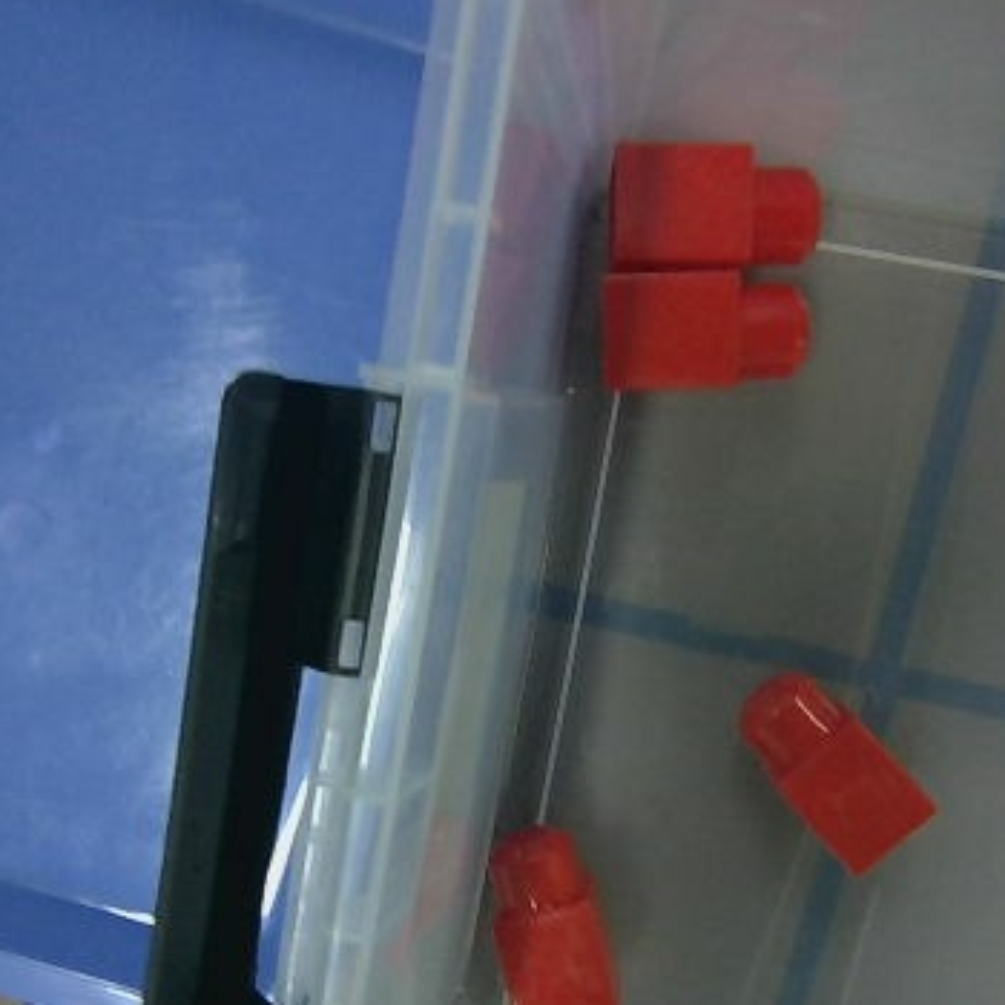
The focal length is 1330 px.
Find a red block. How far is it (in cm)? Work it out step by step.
Pixel: (831, 765)
Edges: (757, 689), (899, 843)
Apparent span = sqrt((899 - 757)**2 + (843 - 689)**2) = 209 px
Real span ~ 5.8 cm
Distance from the camera = focal length * real span / apparent span = 1330 * 5.8 / 209 = 36.9 cm
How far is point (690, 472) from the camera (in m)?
0.378
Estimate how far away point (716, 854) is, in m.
0.401
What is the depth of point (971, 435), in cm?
37.8
